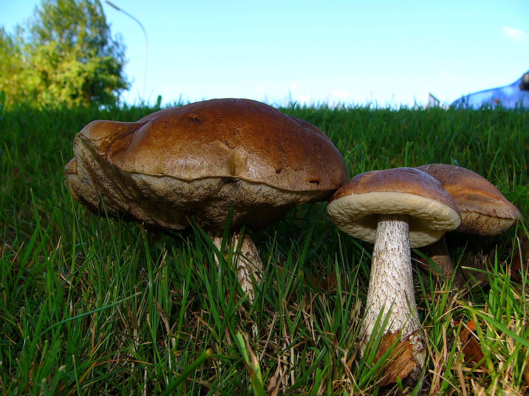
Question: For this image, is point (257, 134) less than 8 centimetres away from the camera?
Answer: No.

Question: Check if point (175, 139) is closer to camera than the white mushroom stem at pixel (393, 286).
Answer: Yes.

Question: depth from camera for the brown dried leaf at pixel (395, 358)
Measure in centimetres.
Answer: 20.0 centimetres.

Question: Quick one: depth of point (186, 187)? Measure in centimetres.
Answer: 19.1 centimetres.

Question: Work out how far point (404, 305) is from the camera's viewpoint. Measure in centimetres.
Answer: 21.9 centimetres.

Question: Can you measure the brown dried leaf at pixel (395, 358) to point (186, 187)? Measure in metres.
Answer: 0.143 metres.

